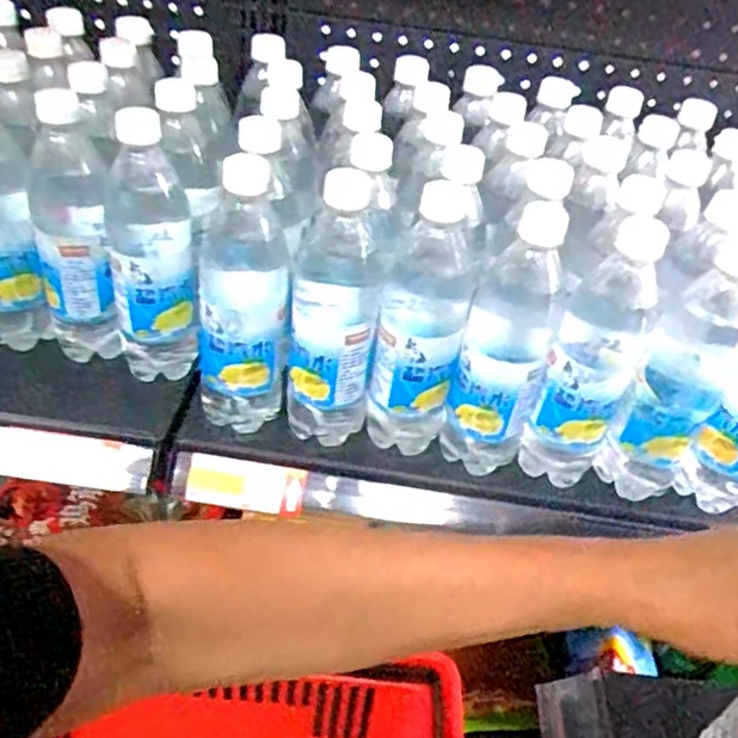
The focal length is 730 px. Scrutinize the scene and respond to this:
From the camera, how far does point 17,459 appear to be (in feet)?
1.909

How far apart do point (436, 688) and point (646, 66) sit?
616 mm

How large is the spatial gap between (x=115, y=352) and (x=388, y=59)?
15.25 inches

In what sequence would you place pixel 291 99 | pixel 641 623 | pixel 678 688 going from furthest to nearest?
pixel 291 99, pixel 678 688, pixel 641 623

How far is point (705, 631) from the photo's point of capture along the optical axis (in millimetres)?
316

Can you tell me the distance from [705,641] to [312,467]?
0.342m

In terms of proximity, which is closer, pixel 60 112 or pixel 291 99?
pixel 60 112

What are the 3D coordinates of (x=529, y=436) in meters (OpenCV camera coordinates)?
(0.132, 0.056, 0.599)

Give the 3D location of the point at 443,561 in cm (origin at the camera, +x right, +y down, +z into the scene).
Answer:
(3.5, 9.1, 34.2)

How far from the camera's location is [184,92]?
0.616 m

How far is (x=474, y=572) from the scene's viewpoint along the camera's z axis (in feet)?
1.106

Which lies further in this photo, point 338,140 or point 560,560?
point 338,140

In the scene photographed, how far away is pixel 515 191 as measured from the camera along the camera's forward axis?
602 millimetres

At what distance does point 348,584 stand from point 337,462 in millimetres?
275

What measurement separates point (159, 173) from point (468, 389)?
0.913 ft

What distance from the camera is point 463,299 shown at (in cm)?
54.7

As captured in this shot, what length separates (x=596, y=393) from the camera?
0.539 metres

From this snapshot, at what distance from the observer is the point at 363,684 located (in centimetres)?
66.2

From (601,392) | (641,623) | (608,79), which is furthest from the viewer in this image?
(608,79)

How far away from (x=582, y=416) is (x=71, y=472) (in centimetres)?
40.5

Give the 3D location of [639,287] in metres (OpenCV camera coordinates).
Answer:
(0.184, -0.056, 0.495)

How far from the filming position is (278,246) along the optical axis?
1.783 ft

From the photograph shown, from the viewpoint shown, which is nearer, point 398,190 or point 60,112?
point 60,112
